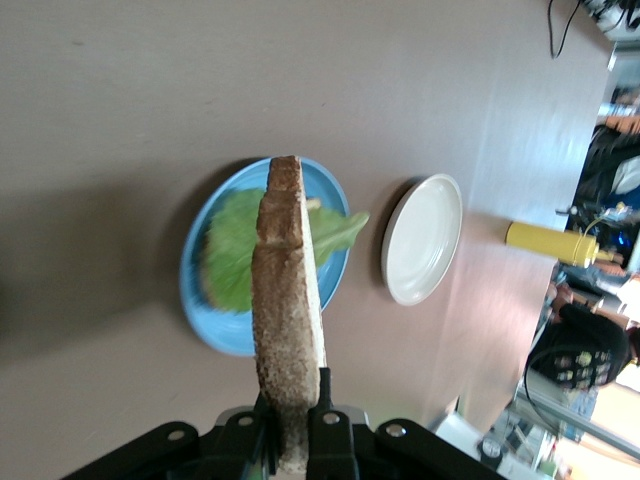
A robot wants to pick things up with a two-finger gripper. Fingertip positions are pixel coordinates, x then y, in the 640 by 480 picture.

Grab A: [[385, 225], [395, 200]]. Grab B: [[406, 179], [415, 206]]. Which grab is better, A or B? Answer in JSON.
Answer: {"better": "B", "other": "too_narrow"}

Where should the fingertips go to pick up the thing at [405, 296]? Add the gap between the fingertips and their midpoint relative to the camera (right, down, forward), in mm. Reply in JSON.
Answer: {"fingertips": [[407, 178], [419, 206]], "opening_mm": 63, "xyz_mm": [130, -74, 557]}

